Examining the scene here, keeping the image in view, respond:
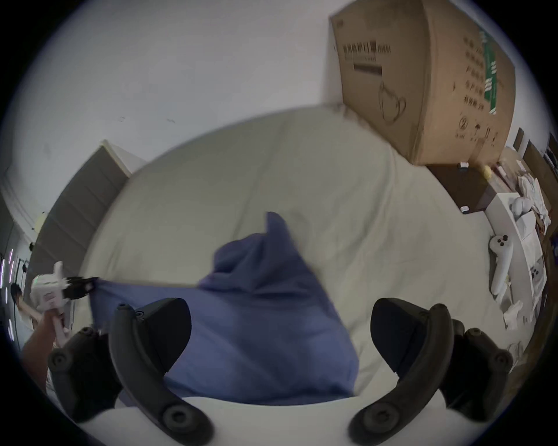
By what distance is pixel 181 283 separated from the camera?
0.253m

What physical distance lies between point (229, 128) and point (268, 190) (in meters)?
0.573

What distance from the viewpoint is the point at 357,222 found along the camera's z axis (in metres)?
0.252

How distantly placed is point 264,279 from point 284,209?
5.27 inches

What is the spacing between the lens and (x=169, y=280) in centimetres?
26.1

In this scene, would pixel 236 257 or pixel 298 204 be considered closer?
pixel 236 257

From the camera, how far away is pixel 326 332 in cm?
16.8

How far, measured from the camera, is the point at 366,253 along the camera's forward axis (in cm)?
21.7

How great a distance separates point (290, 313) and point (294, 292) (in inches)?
1.15

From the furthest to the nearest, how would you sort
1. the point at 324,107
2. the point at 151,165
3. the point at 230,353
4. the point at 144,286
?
the point at 151,165, the point at 324,107, the point at 144,286, the point at 230,353

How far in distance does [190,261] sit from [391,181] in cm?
43.5

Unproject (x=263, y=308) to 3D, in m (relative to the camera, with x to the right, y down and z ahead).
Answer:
(-0.021, 0.115, 0.204)

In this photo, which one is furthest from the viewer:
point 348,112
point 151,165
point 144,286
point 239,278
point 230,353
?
point 151,165

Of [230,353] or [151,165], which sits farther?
[151,165]

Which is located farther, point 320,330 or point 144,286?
point 144,286

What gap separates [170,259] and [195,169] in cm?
34.1

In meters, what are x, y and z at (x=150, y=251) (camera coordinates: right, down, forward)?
(-0.316, 0.070, 0.322)

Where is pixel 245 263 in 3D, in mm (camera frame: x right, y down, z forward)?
(-51, 61, 242)

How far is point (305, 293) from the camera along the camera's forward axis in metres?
0.204

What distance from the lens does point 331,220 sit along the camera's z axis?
26.5 centimetres

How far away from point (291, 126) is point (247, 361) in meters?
0.658

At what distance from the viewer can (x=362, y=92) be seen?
0.436 meters

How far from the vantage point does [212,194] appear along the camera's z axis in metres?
0.381
